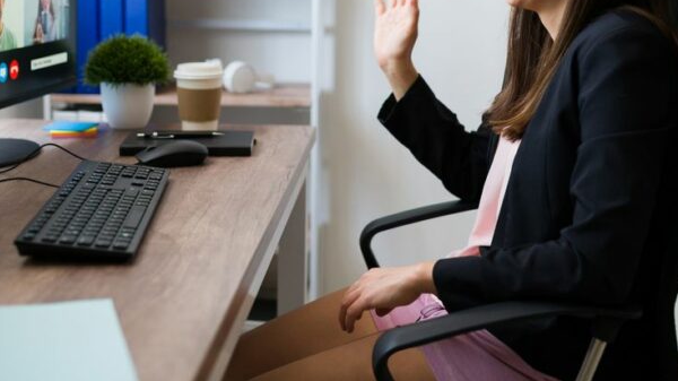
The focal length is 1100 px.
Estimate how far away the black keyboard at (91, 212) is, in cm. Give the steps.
Edges: (14, 244), (168, 173)
Actual size ≈ 21.6 cm
Size in the image = sqrt((168 - 14)^2 + (244 - 173)^2) = 170 px
Distance = focal length * actual size / size in the image = 1100 * 21.6 / 170 = 139.8 cm
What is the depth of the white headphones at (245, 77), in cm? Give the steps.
Edges: (222, 81), (274, 81)
Actual size ≈ 13.1 cm
Size in the image = 274 - 222 = 52 px
Distance = focal length * actual size / size in the image = 1100 * 13.1 / 52 = 277.1 cm
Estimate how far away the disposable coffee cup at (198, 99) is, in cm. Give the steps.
Edges: (198, 62), (198, 130)
Actual size ≈ 13.5 cm
Size in the image = 130 - 62 = 68 px
Distance = focal length * actual size / size in the image = 1100 * 13.5 / 68 = 218.4 cm
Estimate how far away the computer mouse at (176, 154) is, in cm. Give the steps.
Edges: (136, 156), (208, 152)
Actual size ≈ 11.9 cm
Size in the image = sqrt((208 - 136)^2 + (156 - 152)^2) = 72 px
Distance = focal length * actual size / size in the image = 1100 * 11.9 / 72 = 181.8 cm
